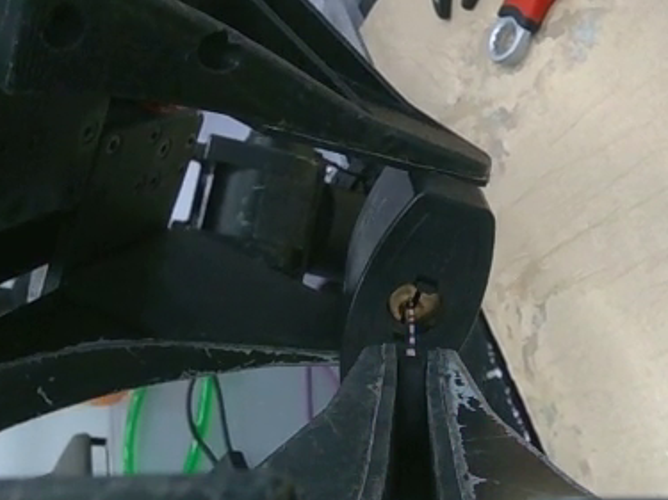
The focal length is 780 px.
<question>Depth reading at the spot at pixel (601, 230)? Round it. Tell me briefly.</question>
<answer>I'd say 0.39 m.</answer>
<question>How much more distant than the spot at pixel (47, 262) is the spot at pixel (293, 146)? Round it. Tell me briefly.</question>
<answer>By about 0.27 m.</answer>
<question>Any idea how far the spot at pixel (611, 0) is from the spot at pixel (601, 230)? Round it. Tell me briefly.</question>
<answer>I get 0.13 m.</answer>
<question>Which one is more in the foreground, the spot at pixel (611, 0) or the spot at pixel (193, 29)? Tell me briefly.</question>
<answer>The spot at pixel (193, 29) is nearer.</answer>
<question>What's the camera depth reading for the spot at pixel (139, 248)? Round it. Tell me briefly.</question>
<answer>That's 0.22 m.</answer>
